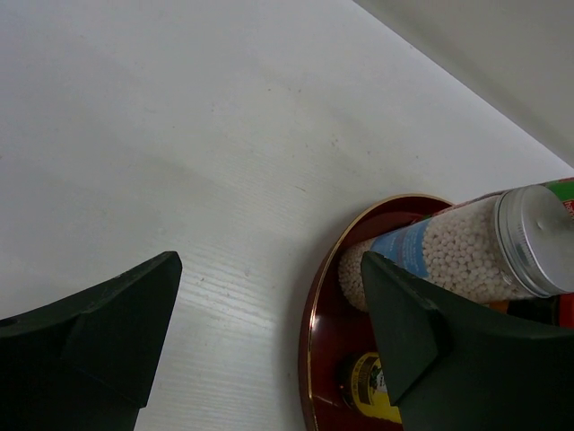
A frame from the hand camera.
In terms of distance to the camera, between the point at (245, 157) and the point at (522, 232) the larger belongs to the point at (245, 157).
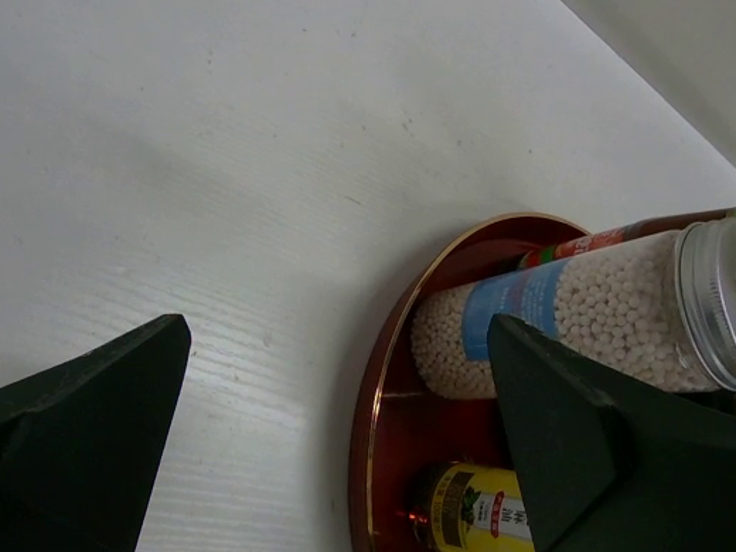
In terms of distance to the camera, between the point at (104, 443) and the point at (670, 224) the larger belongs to the point at (670, 224).
